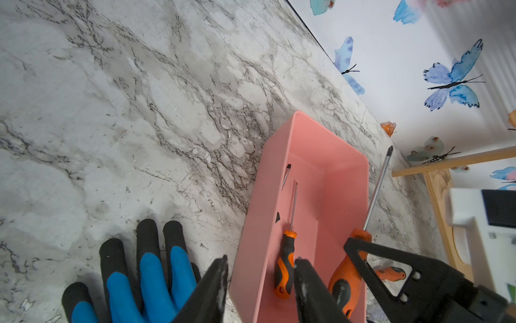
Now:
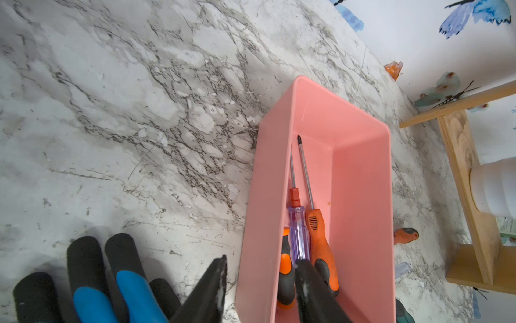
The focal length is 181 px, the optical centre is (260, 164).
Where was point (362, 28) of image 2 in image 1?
[363, 92]
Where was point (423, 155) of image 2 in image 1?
[413, 204]
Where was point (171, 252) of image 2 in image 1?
[201, 245]
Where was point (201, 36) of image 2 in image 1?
[243, 88]
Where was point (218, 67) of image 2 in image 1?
[252, 111]
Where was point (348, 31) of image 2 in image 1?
[352, 94]
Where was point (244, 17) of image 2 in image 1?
[275, 78]
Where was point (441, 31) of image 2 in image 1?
[426, 104]
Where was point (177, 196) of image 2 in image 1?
[211, 201]
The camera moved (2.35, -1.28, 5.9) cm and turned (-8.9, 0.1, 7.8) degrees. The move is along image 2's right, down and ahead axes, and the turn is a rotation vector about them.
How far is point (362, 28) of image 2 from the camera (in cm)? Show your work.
In image 1: (363, 92)
Lens distortion: small, but non-square pixels can throw off triangulation
Depth by eye ≈ 38.9 cm
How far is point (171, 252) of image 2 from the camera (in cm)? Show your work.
In image 1: (201, 245)
Lens distortion: small, but non-square pixels can throw off triangulation
Depth by eye ≈ 17.2 cm
